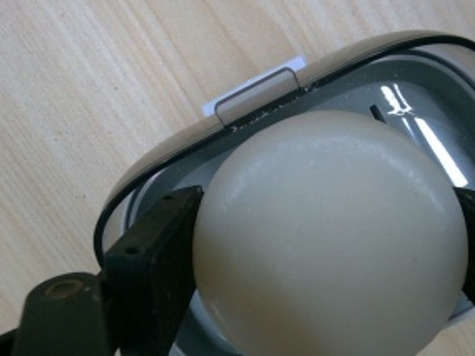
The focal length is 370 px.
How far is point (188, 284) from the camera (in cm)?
8.2
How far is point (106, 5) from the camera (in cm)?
14.2
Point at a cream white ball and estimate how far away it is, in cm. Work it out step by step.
Location: (328, 244)
Edges: (233, 152), (426, 345)
Span in pixels = sqrt((426 - 233)^2 + (345 - 152)^2) = 273 px
True span ≈ 6.1 cm
Distance = focal length * true span / span in pixels = 370 * 6.1 / 273 = 8.3 cm
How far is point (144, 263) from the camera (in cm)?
6.4
